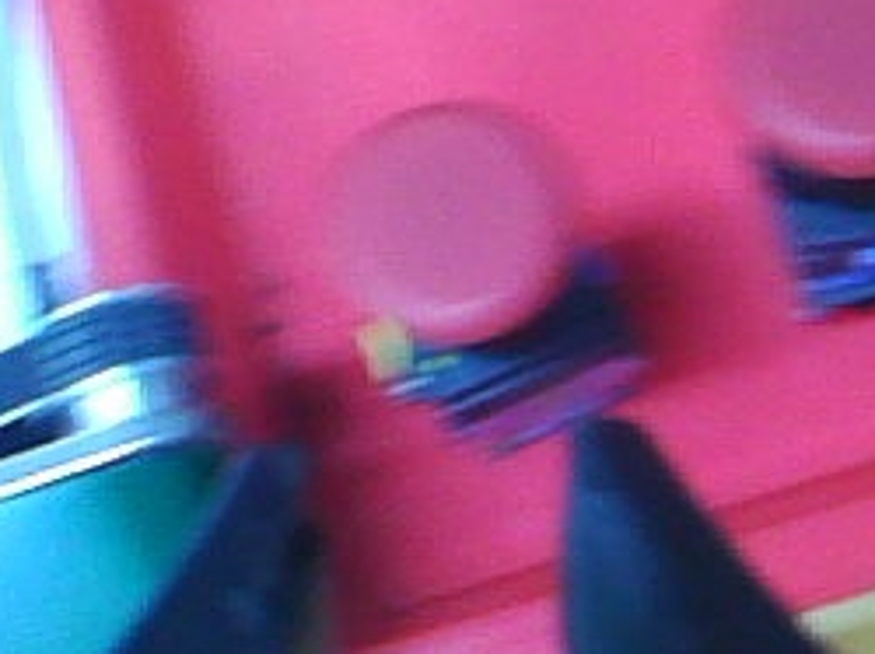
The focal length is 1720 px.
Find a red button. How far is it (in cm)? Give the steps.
Pixel: (453, 239)
Edges: (330, 225), (568, 225)
Apparent size = 568 - 330 = 238 px
True size ~ 3.5 cm
Distance from the camera = focal length * true size / apparent size = 1720 * 3.5 / 238 = 25.3 cm
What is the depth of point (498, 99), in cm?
34.2
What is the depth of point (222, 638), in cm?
8.6
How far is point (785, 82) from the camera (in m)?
0.248
